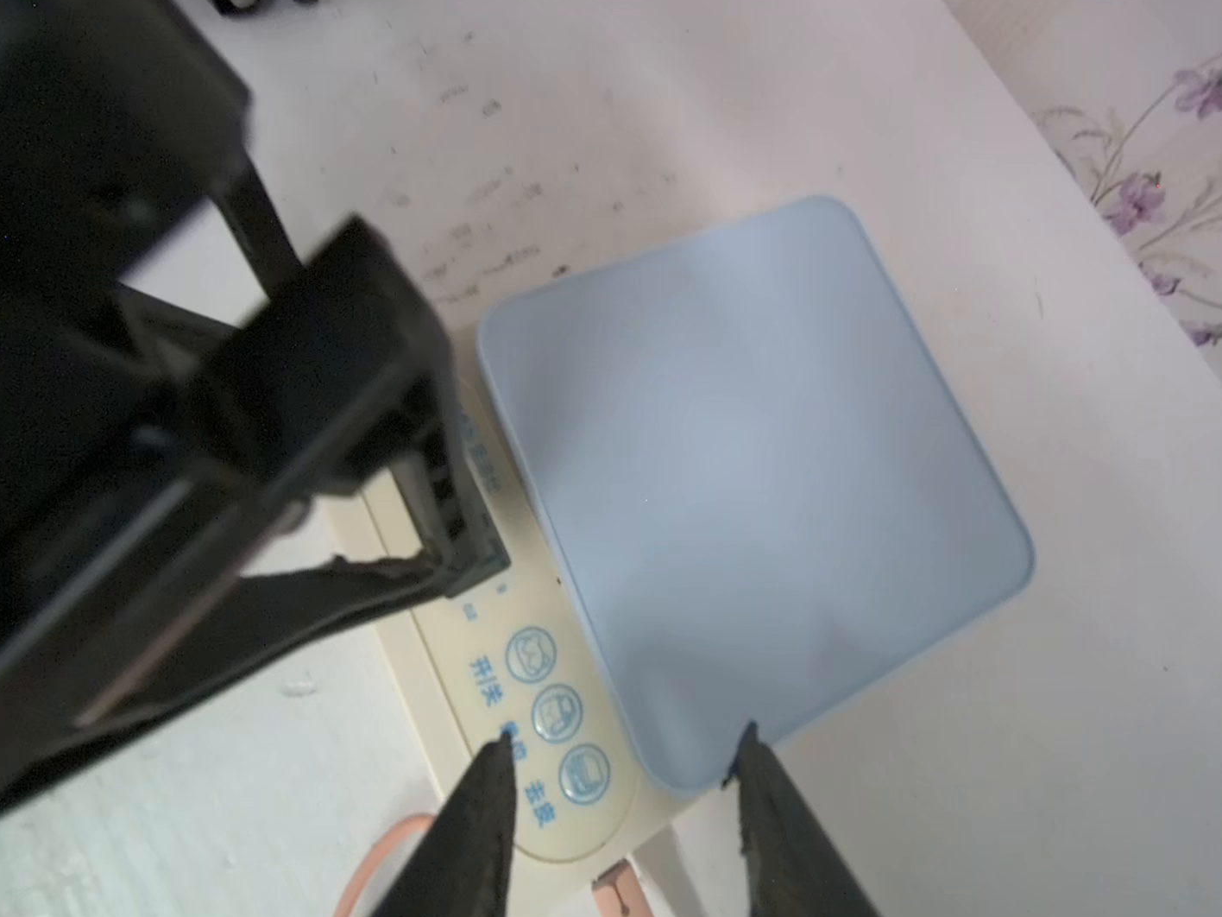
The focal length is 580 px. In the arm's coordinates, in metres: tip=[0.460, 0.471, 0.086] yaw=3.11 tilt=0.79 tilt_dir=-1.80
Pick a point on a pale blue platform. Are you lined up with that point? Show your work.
Pale blue platform: at (753, 488)
Where the gripper would land if lowered straight down: (580, 734)
Offset right in the picture ≈ 0.043 m
Offset up in the picture ≈ 0.057 m
Picture right, in the arm's axes = (cos(yaw), sin(yaw)) = (cos(3.11), sin(3.11)) = (-1.000, 0.032)
Picture up, in the arm's axes = (-sin(yaw), cos(yaw)) = (-0.032, -1.000)
Move = offset right · picture right + offset up · picture up = 0.043 · (-1.000, 0.032) + 0.057 · (-0.032, -1.000) = (-0.045, -0.056) m
New position = tip + move = (0.460, 0.471) + (-0.045, -0.056) = (0.415, 0.415) m
Length of the move = √((-0.045)² + (-0.056)²) = 0.072 m
Lined up (within 0.02 m)? 0.072 ≥ 0.02, so no
